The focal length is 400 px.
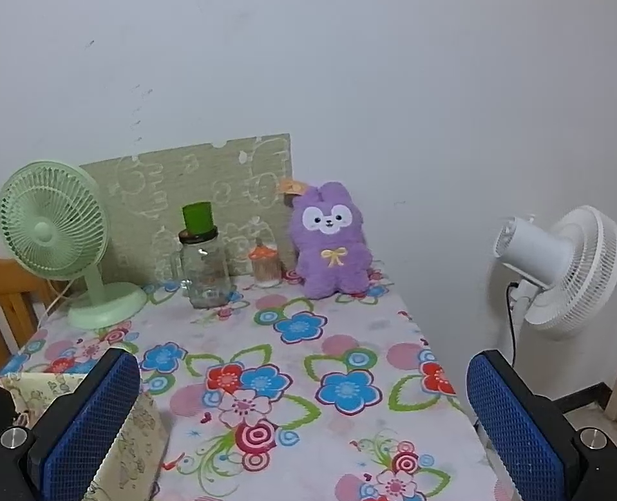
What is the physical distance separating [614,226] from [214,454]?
31.37 inches

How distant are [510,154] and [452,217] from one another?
8.01 inches

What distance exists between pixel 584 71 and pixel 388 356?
0.848 m

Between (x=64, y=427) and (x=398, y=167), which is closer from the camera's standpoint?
(x=64, y=427)

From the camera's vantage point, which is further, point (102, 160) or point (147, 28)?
point (102, 160)

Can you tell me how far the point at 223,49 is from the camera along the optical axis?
0.689 metres

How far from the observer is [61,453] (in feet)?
0.214

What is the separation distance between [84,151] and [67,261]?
0.280 meters

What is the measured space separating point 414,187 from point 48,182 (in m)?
0.702

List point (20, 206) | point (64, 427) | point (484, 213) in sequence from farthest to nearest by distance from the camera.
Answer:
point (484, 213) → point (20, 206) → point (64, 427)

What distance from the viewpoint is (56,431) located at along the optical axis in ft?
0.229

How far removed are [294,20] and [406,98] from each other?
27.4 cm

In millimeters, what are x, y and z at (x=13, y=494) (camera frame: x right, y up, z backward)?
(-55, -47, -48)

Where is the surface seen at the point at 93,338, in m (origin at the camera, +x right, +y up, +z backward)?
(-0.388, -0.162, -0.631)

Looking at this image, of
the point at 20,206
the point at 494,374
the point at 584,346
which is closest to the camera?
the point at 494,374

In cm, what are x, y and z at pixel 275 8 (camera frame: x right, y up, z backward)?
(-6.2, 47.0, -66.7)

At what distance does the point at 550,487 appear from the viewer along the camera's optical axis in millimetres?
62

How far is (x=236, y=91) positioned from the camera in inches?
28.42

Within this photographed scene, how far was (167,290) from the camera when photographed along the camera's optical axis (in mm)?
802

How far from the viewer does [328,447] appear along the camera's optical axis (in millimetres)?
387

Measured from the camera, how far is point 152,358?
1.868ft

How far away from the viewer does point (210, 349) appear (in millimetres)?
584

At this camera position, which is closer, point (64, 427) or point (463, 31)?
point (64, 427)
